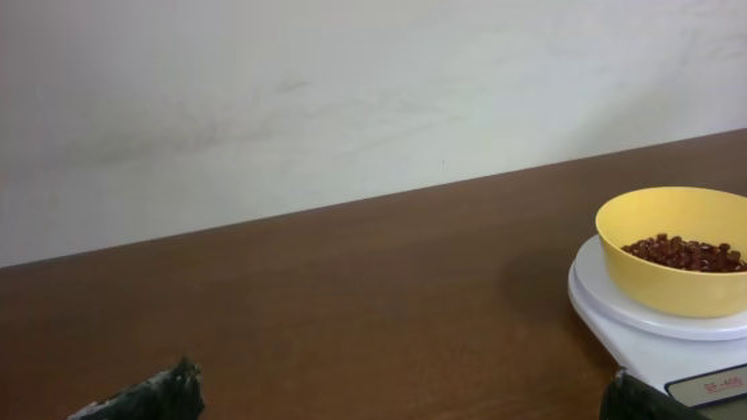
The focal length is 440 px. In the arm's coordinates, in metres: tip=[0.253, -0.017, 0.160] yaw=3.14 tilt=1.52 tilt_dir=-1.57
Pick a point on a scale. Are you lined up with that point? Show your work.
Scale: pixel (740, 366)
Spot straight below the gripper: below the image
Error right in the image ≈ 0.187 m
Error up in the image ≈ 0.128 m
Image right, in the arm's axes = (cos(yaw), sin(yaw)) = (cos(3.14), sin(3.14)) = (-1.000, 0.002)
Image up, in the arm's axes = (-sin(yaw), cos(yaw)) = (-0.002, -1.000)
Move = error right × image right + error up × image up = 0.187 × (-1.000, 0.002) + 0.128 × (-0.002, -1.000) = (-0.187, -0.128) m
Target = tip + move = (0.253, -0.017) + (-0.187, -0.128) = (0.066, -0.145) m
Length of the move = √((-0.187)² + (-0.128)²) = 0.227 m
Lined up (within 0.02 m)? 0.227 ≥ 0.02, so no
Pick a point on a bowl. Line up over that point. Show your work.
Bowl: pixel (714, 218)
Spot straight below the gripper: below the image
Error right in the image ≈ 0.225 m
Error up in the image ≈ 0.232 m
Image right, in the arm's axes = (cos(yaw), sin(yaw)) = (cos(3.14), sin(3.14)) = (-1.000, 0.002)
Image up, in the arm's axes = (-sin(yaw), cos(yaw)) = (-0.002, -1.000)
Move = error right × image right + error up × image up = 0.225 × (-1.000, 0.002) + 0.232 × (-0.002, -1.000) = (-0.225, -0.232) m
Target = tip + move = (0.253, -0.017) + (-0.225, -0.232) = (0.028, -0.249) m
Length of the move = √((-0.225)² + (-0.232)²) = 0.323 m
Lined up before the move (within 0.02 m)? 0.323 ≥ 0.02, so no
